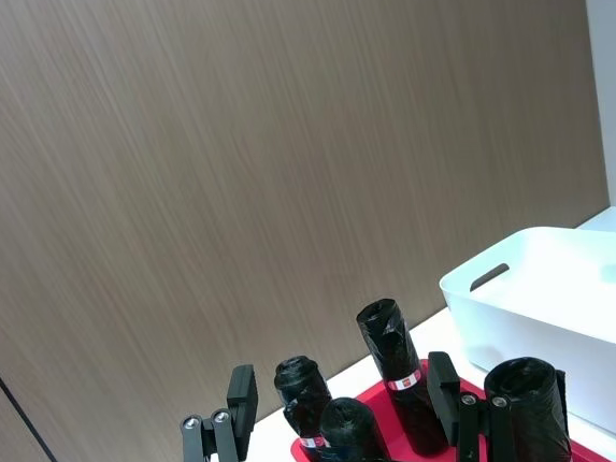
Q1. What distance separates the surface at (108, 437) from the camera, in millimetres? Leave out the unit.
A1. 497

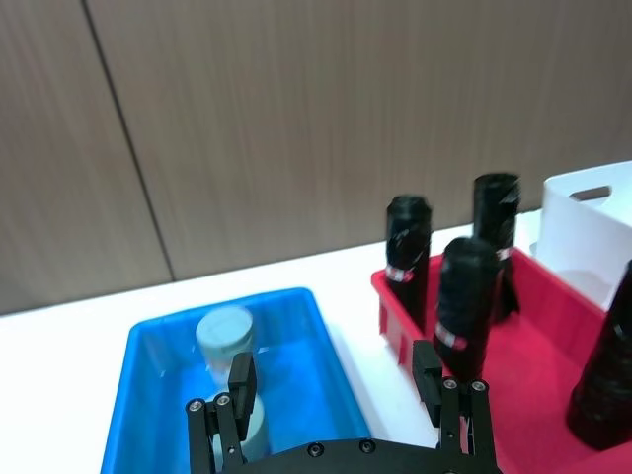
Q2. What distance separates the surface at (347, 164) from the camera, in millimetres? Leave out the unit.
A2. 525

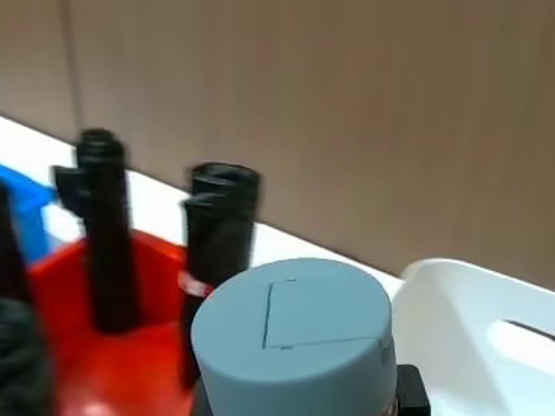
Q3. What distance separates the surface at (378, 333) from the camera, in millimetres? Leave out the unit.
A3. 120

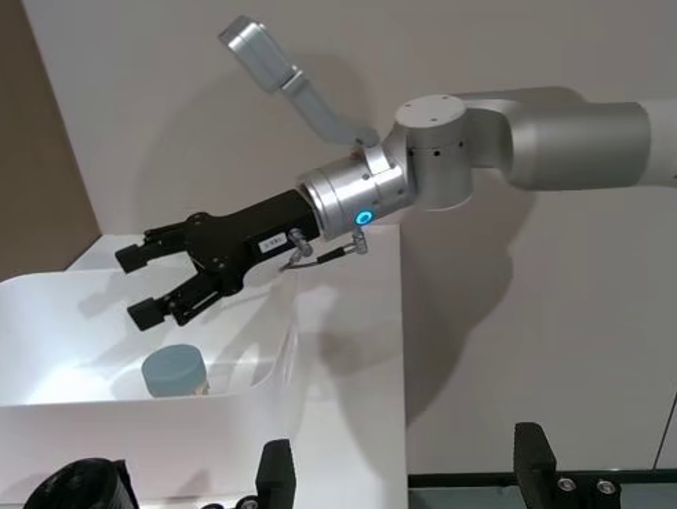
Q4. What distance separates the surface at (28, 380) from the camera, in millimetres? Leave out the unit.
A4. 561

